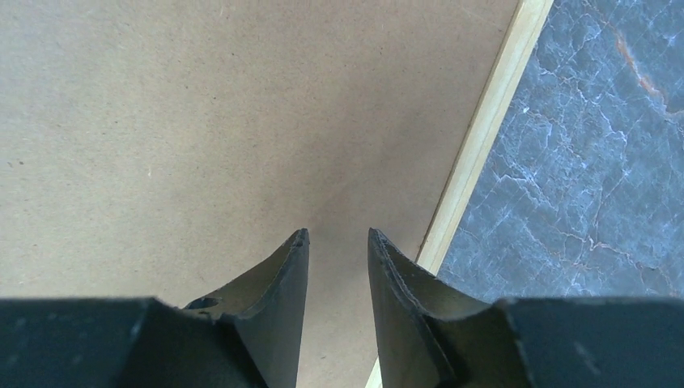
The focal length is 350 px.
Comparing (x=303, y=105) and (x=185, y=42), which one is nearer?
(x=185, y=42)

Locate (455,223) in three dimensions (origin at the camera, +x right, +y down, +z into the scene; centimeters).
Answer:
(6.4, 1.7, 19.9)

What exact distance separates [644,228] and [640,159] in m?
0.06

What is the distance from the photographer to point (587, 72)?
190 millimetres

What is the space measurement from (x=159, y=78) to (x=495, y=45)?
0.495 ft

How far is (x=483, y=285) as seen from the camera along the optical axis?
22.2cm

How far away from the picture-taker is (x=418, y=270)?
0.10m

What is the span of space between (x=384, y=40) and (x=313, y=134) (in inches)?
1.98

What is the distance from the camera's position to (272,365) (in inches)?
2.79

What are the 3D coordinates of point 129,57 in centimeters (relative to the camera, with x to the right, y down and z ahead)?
(-7.6, -4.9, 12.4)

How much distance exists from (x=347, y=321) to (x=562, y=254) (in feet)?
0.50

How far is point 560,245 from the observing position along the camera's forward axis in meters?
0.23

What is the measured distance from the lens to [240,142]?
0.15m

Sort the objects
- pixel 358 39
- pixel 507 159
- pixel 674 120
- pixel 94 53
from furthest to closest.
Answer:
pixel 674 120 → pixel 507 159 → pixel 358 39 → pixel 94 53

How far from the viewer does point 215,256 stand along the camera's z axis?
0.16m

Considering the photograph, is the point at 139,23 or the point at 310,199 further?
the point at 310,199

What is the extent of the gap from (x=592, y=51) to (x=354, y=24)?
0.14 meters

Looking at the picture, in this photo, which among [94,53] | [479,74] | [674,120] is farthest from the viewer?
[674,120]

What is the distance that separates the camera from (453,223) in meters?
0.20

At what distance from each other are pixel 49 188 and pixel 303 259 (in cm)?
10.1

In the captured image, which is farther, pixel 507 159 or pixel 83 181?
pixel 507 159

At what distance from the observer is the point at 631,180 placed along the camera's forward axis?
229 mm

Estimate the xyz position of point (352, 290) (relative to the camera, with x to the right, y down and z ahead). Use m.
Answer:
(0.006, 0.054, 0.195)
